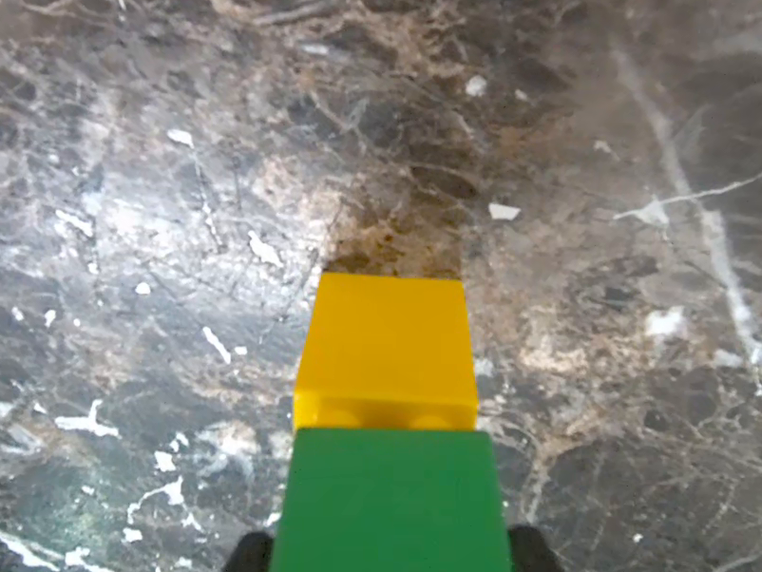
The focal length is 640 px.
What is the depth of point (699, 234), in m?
0.14
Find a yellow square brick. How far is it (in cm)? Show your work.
Position in the image: (384, 368)
Endpoints: (304, 350), (471, 352)
Span in the image = sqrt((471 - 304)^2 + (352 - 350)^2) = 167 px
Real span: about 3.1 cm
Depth = focal length * real span / span in the image = 640 * 3.1 / 167 = 11.9 cm
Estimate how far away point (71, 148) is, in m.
0.13
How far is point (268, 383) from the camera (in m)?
0.15
